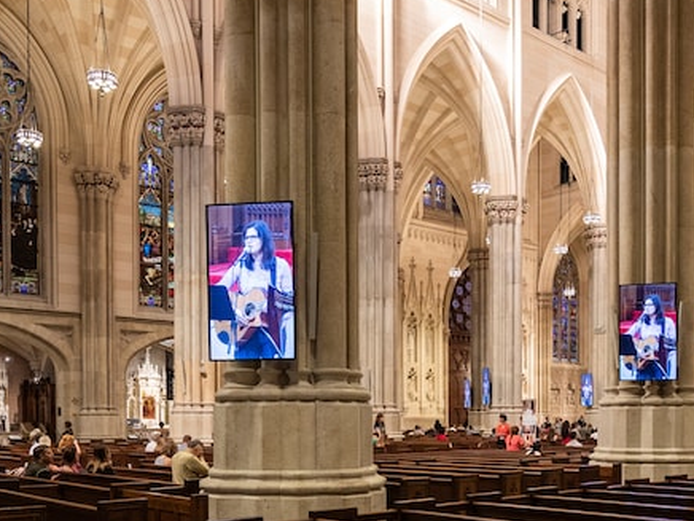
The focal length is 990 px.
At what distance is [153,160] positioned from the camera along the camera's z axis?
33.1 m

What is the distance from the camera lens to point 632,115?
12.4 metres

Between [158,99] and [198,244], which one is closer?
[198,244]

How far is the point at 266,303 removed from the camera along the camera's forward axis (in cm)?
794

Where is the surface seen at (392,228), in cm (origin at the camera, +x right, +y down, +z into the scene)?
(120, -84, 2575)

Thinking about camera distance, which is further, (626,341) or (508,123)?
(508,123)

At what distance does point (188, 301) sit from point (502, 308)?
35.1ft

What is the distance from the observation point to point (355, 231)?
853 cm

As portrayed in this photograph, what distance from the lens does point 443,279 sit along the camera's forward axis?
4034 centimetres

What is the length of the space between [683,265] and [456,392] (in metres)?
29.3

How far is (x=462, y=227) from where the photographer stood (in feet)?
136

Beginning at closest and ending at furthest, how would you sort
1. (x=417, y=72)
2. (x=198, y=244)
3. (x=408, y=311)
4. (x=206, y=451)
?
(x=206, y=451) → (x=198, y=244) → (x=417, y=72) → (x=408, y=311)

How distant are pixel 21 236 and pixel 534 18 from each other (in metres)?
16.8

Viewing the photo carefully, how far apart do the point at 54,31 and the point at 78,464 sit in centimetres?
1698

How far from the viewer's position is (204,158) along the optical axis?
71.8 feet

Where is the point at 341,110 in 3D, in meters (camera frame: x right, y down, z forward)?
(-0.04, -1.28, 8.36)

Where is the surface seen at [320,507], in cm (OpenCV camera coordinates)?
(-19, 190, 776)

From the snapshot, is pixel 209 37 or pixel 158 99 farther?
pixel 158 99

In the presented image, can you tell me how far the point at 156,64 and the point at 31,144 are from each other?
9.48m

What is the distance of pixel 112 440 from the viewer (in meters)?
24.2

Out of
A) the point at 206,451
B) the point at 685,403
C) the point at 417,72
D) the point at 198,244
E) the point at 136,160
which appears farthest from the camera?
the point at 136,160

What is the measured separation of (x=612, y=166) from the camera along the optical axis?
12497mm

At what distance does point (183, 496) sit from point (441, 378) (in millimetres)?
31445
